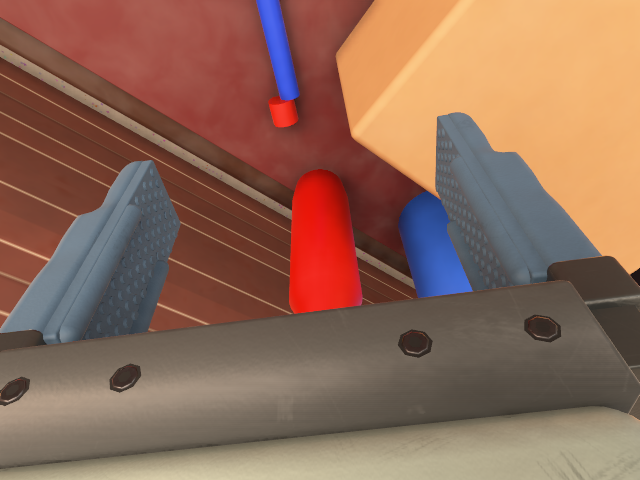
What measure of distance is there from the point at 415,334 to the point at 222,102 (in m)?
0.427

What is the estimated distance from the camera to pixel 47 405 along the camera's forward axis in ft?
0.206

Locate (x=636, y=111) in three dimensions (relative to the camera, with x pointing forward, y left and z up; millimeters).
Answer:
(276, -202, 82)

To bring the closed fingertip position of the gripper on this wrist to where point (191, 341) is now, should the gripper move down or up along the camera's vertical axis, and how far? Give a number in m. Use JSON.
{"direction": "down", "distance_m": 0.039}

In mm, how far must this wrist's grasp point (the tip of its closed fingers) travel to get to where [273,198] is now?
377

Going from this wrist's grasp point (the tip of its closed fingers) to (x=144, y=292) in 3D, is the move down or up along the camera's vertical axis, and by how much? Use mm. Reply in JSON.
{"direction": "down", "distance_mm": 39}

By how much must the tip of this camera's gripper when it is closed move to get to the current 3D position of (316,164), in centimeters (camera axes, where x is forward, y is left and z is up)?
(34.1, -0.3, 6.3)

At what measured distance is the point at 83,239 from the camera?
0.112 m

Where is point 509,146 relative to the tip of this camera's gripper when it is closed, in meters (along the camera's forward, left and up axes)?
(0.137, -0.134, 0.039)

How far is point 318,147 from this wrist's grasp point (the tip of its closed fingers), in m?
0.337

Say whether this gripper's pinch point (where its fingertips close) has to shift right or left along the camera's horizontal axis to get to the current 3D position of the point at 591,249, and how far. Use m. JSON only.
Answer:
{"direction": "right", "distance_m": 0.060}

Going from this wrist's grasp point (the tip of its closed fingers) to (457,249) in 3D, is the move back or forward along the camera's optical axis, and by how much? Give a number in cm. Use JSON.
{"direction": "back", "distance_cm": 2.7}

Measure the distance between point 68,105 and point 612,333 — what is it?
1.367 meters

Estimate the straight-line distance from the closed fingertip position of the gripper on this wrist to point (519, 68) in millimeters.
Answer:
182

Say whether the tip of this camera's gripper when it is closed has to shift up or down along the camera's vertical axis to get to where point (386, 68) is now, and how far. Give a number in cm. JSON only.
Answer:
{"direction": "up", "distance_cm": 8.9}

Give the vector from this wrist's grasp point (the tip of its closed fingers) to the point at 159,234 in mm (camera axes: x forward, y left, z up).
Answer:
(-8, 46, -22)

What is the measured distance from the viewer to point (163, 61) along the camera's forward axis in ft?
1.366

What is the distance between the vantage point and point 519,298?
65 millimetres

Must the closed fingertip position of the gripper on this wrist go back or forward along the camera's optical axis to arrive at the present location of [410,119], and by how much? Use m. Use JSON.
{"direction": "forward", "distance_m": 0.123}

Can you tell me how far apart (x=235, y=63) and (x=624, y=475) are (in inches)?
17.25
